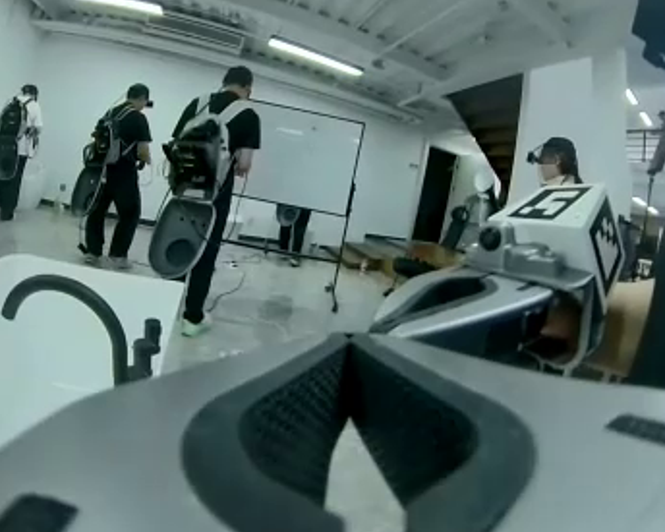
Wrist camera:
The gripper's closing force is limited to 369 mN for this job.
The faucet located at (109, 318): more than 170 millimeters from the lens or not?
yes
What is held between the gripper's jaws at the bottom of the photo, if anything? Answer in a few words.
Nothing, it's empty
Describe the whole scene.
A gripper is in the foreground of a bright indoor room, next to a white surface with a dark curved faucet. Several people wearing caps or headgear stand in the room, some with backpack-like gear on their backs. A whiteboard on a stand and a dark doorway are in the background.
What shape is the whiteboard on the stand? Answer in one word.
Rectangular
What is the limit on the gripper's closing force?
The closing force is limited to 369 mN.
